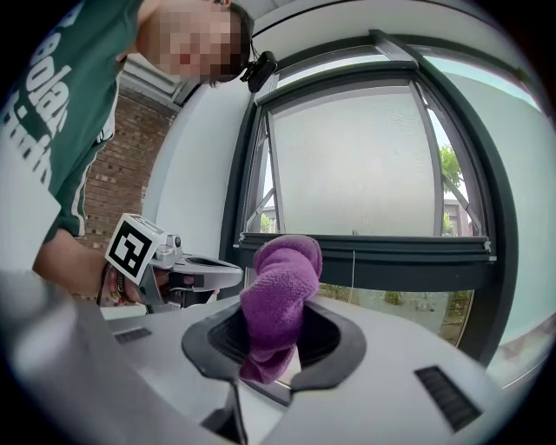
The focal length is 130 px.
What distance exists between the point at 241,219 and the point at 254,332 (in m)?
0.451

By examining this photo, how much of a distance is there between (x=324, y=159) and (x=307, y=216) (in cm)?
27.4

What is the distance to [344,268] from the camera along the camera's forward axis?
0.958 ft

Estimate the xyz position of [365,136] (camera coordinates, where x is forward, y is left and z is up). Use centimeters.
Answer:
(42.8, -36.8, 37.8)

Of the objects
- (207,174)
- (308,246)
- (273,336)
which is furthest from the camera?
(207,174)

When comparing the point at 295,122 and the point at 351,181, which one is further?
the point at 295,122

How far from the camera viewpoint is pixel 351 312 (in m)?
0.060

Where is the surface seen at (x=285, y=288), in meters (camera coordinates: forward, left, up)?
(0.073, -0.005, -0.037)

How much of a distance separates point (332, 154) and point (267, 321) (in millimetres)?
630

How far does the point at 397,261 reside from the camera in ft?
0.742

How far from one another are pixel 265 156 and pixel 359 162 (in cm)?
45.0

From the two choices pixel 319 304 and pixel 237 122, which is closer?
pixel 319 304

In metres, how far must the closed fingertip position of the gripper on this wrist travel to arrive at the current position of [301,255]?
0.040

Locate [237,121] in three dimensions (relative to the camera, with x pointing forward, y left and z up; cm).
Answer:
(52.4, 19.4, 50.7)

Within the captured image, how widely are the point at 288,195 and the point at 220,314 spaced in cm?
61.9

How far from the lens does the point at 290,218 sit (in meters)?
0.643

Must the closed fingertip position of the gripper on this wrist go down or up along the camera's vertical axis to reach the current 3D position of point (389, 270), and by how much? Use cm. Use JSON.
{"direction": "down", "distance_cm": 4.9}

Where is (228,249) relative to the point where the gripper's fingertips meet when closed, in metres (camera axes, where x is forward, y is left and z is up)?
(0.384, 0.187, -0.041)

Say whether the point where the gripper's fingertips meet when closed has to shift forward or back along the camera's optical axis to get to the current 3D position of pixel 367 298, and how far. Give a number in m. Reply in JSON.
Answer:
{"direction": "forward", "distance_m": 0.221}

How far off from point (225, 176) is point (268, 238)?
12.64 inches

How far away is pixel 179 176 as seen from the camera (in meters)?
0.347

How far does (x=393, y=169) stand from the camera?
386 millimetres

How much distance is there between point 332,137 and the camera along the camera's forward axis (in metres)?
0.503

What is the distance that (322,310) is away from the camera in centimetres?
6.5

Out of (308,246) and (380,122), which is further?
(380,122)

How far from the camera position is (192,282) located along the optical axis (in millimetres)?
139

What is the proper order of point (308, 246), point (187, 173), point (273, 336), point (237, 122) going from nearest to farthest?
point (273, 336), point (308, 246), point (187, 173), point (237, 122)
